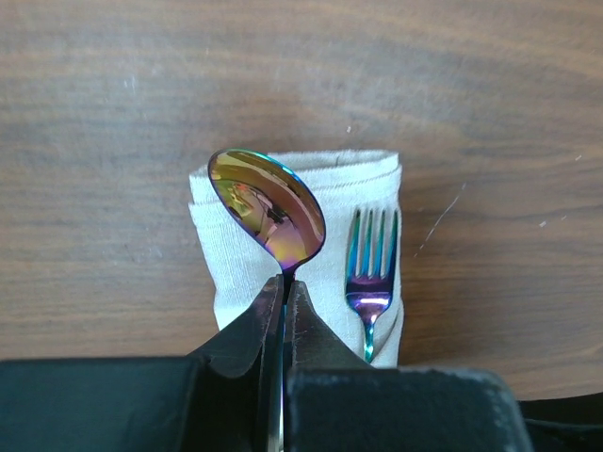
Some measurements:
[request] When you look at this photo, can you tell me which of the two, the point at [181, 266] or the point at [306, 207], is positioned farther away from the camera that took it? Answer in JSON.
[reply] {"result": "point at [181, 266]"}
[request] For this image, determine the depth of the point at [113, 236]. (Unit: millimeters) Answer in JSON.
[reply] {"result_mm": 176}
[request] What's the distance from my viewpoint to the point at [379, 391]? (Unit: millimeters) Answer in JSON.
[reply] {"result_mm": 32}
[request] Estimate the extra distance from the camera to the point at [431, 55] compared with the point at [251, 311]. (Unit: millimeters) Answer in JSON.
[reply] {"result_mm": 59}
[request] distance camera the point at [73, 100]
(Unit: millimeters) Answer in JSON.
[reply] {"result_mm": 158}
